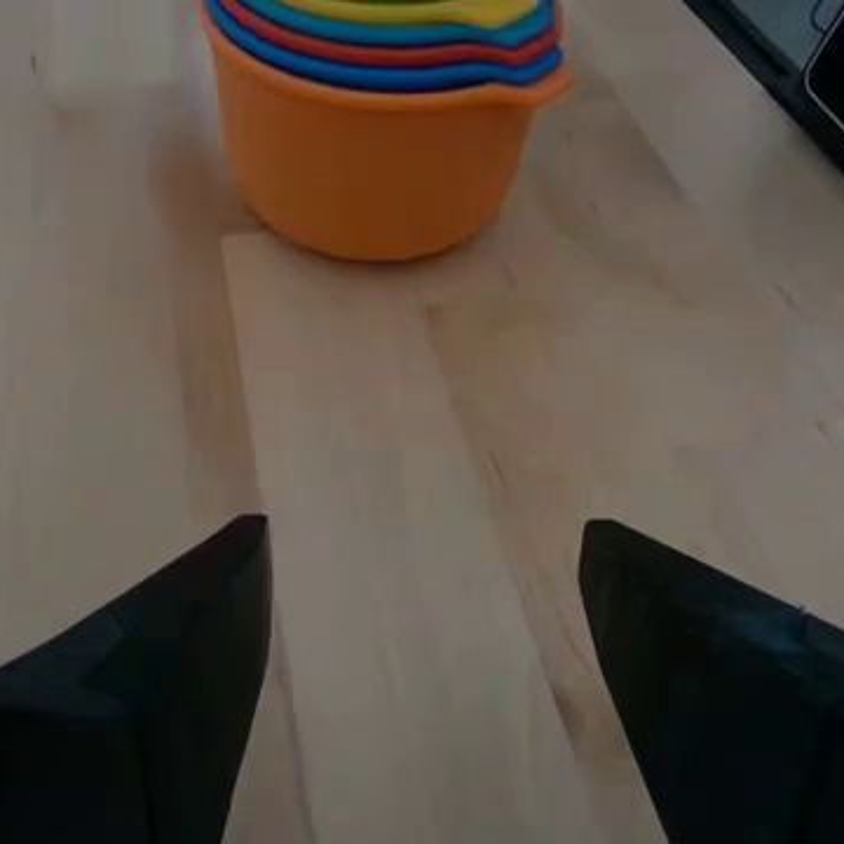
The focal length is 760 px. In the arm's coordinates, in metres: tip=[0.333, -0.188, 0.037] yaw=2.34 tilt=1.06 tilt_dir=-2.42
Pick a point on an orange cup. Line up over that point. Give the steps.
Orange cup: at (376, 172)
Going straight down, the gripper lands at: (416, 665)
Error right in the image ≈ -0.009 m
Error up in the image ≈ 0.095 m
Image right, in the arm's axes = (cos(yaw), sin(yaw)) = (cos(2.34), sin(2.34)) = (-0.696, 0.718)
Image up, in the arm's axes = (-sin(yaw), cos(yaw)) = (-0.718, -0.696)
Move = error right × image right + error up × image up = -0.009 × (-0.696, 0.718) + 0.095 × (-0.718, -0.696) = (-0.062, -0.073) m
Target = tip + move = (0.333, -0.188) + (-0.062, -0.073) = (0.271, -0.261) m
Length of the move = √((-0.062)² + (-0.073)²) = 0.096 m
Already lined up (within 0.02 m)? 0.096 ≥ 0.02, so no
